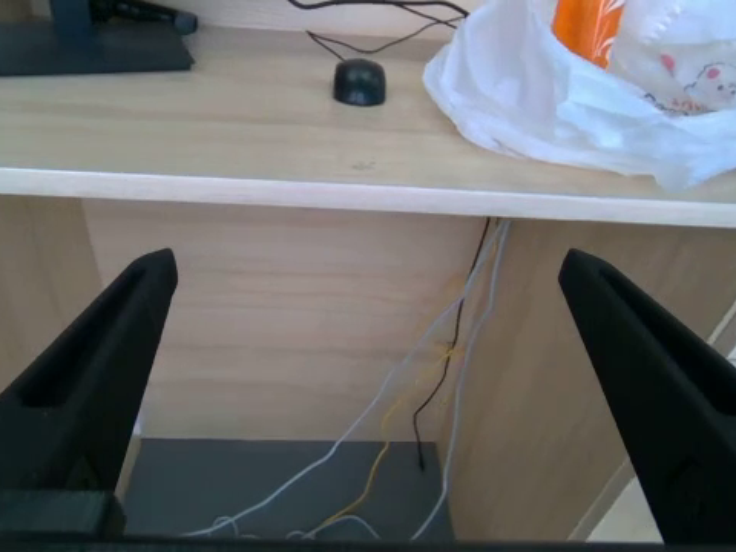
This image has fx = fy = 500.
1. Does the black mouse measure wider than 1.5 in across? Yes or no?
Yes.
2. What's the z-distance of the black mouse from the camera? (in inches) A rough figure will do. Reply in plain English.
The black mouse has a depth from the camera of 18 in.
3. I'd like to know the distance between the white shopping bag and the black mouse. (in inches) A rough figure will do. Reply in plain English.
The Euclidean distance from the white shopping bag to the black mouse measures 9 in.
